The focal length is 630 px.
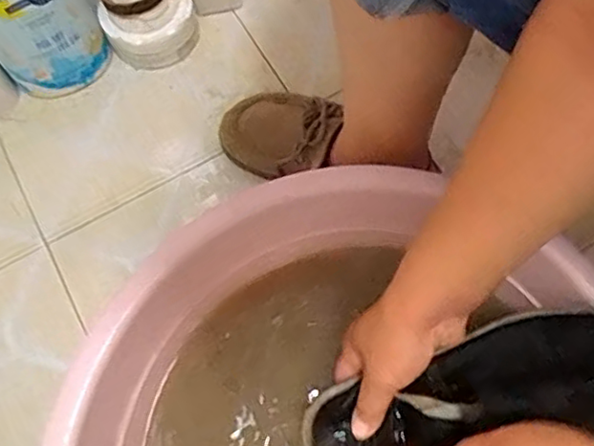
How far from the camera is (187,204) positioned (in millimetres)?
709

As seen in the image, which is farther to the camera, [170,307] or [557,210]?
[170,307]

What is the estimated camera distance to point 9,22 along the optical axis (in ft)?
2.04

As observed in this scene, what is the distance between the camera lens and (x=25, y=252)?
689 millimetres

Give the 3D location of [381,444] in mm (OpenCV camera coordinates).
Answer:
(62, 157, 467)

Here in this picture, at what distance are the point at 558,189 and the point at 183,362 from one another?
0.32 metres

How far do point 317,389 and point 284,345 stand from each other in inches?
1.82

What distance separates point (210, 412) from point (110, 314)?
119mm

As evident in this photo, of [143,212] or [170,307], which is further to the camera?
[143,212]

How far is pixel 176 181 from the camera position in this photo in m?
0.72

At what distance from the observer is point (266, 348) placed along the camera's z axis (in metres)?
0.55

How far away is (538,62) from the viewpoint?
1.027ft

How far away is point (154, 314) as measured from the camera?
476mm

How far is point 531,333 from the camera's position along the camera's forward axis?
0.45m

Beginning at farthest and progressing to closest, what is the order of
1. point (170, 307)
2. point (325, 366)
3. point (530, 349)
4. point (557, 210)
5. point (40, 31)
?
point (40, 31), point (325, 366), point (170, 307), point (530, 349), point (557, 210)

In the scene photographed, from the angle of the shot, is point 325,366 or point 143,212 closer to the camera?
point 325,366

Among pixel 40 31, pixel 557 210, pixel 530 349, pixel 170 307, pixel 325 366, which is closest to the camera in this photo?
pixel 557 210

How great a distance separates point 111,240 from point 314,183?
11.34 inches

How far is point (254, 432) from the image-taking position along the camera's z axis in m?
0.51

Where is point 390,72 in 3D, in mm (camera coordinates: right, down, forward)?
(70, -112, 451)

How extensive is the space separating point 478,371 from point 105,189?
1.485 ft

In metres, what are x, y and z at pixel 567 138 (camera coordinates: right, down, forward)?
(0.144, -0.045, 0.316)

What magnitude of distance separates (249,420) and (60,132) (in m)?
0.41
